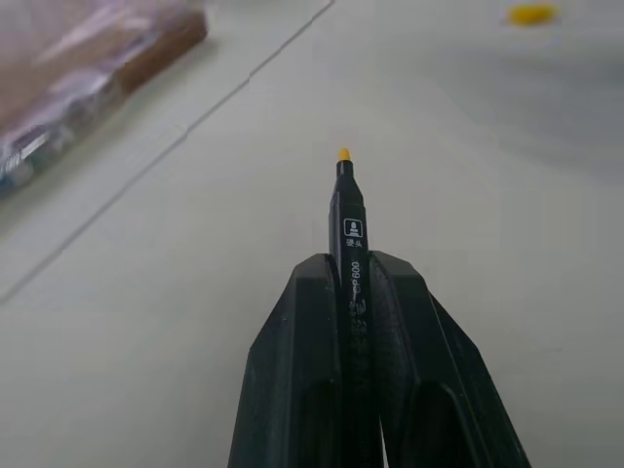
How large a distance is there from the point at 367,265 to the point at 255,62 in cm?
17.6

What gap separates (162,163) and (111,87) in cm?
6.0

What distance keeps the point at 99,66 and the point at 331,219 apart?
0.176 metres

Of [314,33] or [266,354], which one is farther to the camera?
[314,33]

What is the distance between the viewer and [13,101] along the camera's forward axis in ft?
0.580

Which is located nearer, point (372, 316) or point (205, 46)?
point (372, 316)

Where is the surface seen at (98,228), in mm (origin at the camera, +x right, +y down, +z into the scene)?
(-82, -3, 146)

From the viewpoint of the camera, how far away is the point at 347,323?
0.078m

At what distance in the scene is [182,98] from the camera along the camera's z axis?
0.198 m

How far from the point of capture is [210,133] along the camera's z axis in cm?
18.3

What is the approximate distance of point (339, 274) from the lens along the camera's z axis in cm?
8.7

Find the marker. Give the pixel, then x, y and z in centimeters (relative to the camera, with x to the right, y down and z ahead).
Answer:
[348, 210], at (0.9, -0.7, 9.9)

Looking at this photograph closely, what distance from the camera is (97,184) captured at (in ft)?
0.526

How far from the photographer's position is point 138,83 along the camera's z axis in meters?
0.200

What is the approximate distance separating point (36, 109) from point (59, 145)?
2.8 centimetres

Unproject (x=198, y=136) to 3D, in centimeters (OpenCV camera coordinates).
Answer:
(-5.4, -4.7, 18.1)

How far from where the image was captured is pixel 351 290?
0.084m

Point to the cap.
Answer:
(531,13)
